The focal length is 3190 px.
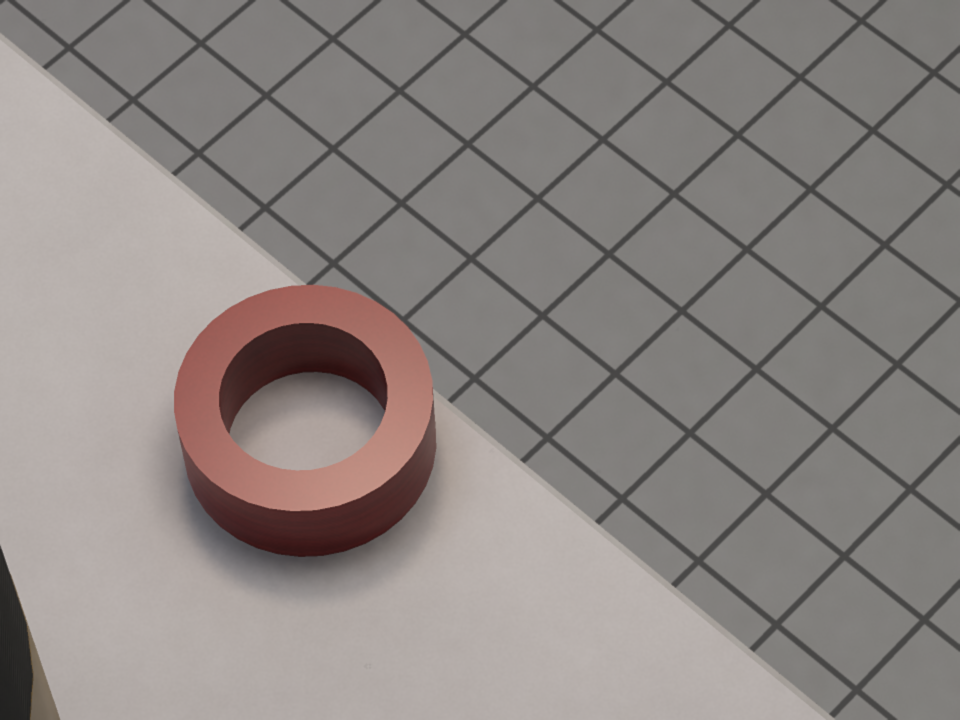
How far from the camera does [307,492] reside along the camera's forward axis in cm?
59.2

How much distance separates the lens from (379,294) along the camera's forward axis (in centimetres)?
159.3

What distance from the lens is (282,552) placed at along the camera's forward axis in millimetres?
606

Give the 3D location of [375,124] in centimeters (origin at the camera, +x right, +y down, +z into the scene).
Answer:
(-5.4, -12.1, 164.5)

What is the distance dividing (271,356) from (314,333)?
0.035 feet

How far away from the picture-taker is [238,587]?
0.60 m

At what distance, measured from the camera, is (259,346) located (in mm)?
613

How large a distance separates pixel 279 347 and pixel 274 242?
997 millimetres

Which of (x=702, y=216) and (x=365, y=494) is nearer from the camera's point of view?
(x=365, y=494)

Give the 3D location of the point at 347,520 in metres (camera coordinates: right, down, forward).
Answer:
(-0.025, 0.030, 0.597)

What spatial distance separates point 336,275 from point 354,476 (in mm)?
1009

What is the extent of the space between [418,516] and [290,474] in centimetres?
3.0

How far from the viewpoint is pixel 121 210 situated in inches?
25.47

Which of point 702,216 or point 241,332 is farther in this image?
point 702,216

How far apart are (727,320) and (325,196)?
0.706 ft

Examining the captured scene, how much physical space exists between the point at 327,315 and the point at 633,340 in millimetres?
971

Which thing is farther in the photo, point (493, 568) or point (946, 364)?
point (946, 364)

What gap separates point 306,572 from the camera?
0.60 m

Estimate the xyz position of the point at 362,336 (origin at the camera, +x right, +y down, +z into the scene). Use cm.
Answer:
(-2.2, -0.4, 60.9)

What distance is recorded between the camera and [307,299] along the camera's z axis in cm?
61.3

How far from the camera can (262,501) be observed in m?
0.59
